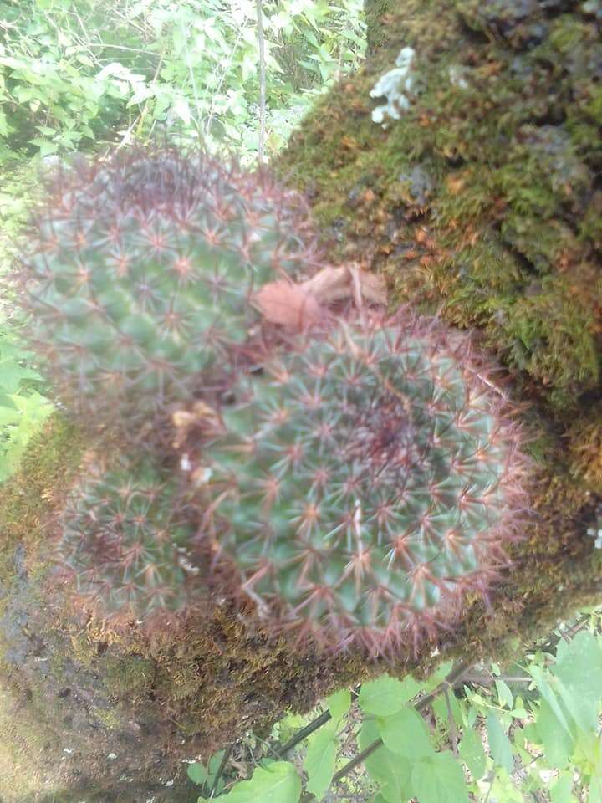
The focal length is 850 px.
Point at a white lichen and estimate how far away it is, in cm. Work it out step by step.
Location: (395, 88)
Edge pixels: (381, 123), (410, 48)
Span in the image = √((410 − 381)² + (123 − 48)²) = 80 px
Real span ≈ 2.8 cm
Distance from the camera = focal length × real span ÷ span in the image = 850 × 2.8 ÷ 80 = 29.8 cm
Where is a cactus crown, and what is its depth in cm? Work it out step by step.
Location: (365, 482)
Edge pixels: (280, 620), (453, 339)
Span in the image = √((453 − 280)² + (620 − 339)²) = 330 px
Real span ≈ 9.5 cm
Distance from the camera = focal length × real span ÷ span in the image = 850 × 9.5 ÷ 330 = 24.5 cm
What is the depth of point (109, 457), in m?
0.284
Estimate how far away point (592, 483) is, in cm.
29.8
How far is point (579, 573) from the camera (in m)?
0.317
